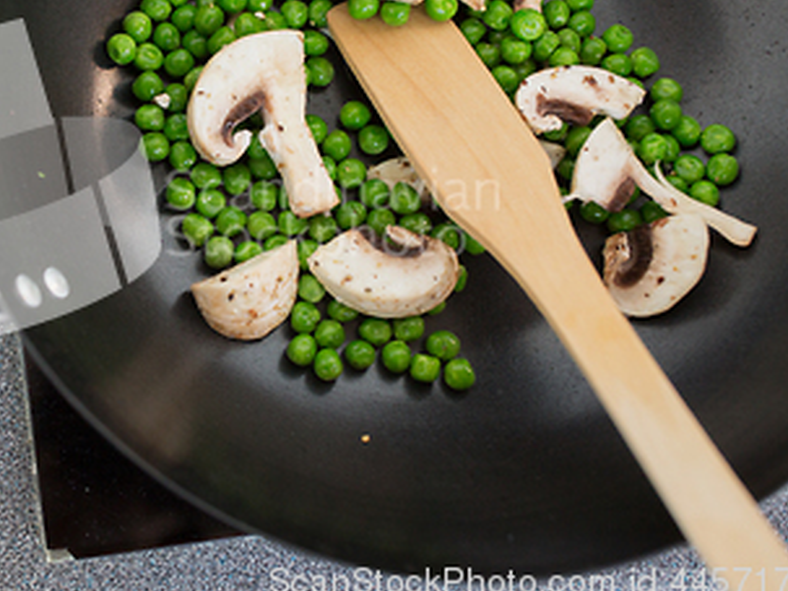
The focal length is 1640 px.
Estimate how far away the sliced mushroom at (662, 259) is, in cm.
56.0
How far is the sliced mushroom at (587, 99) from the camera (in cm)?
57.8
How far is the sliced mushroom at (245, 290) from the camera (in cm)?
55.2
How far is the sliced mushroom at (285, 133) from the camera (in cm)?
56.5
